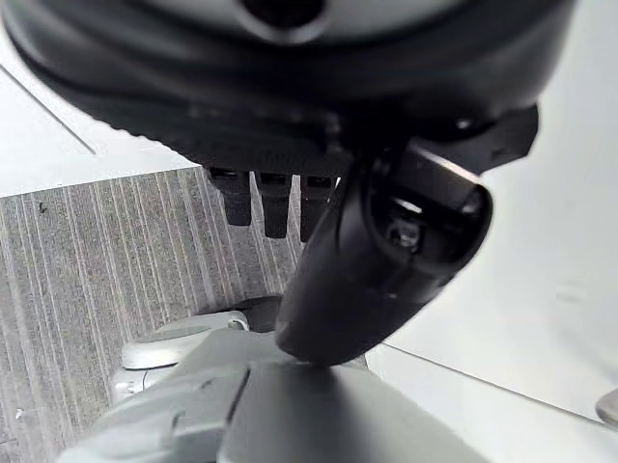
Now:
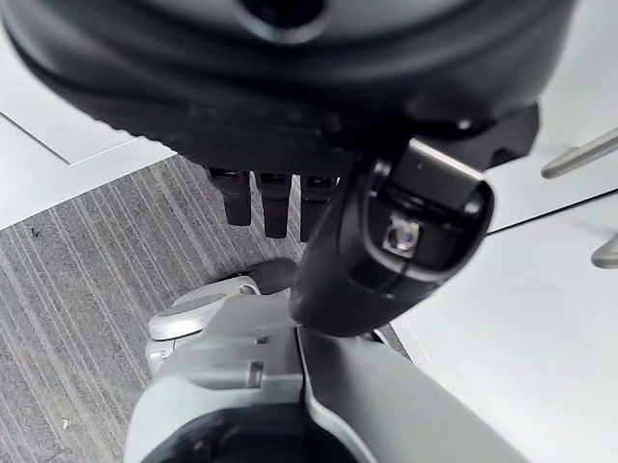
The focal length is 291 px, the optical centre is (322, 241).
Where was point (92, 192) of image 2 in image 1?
[112, 181]
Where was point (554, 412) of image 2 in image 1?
out of view
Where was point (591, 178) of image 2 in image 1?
out of view
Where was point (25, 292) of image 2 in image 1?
[15, 267]
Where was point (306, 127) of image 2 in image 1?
on the gripper
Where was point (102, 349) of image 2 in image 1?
[77, 346]
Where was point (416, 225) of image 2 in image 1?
moved
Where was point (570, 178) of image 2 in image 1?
out of view
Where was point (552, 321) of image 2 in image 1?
out of view
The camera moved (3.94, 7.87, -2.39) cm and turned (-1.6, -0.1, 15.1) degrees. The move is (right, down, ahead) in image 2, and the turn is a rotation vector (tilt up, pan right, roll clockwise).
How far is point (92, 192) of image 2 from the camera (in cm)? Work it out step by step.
Match in image 1: (112, 181)
Lens distortion: small
Corrected for the turn = (112, 181) rotated by (1.6, 0.1, -15.1) degrees = (103, 230)
Parallax in y = 230 - 192 = 38 px
Pixels from centre = 230 - 241 = -11 px
Depth = (focal length × move down - pixels from centre × move ahead) / parallax = (291 × 7.87 - (-11) × (-2.39)) / 38 = (2290.17 - 26.29) / 38 = 2263.88 / 38 = 59.6 cm
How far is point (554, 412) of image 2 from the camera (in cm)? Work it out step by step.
Match in image 1: out of view, so can't triangulate
Estimated depth ≈ 30.9 cm
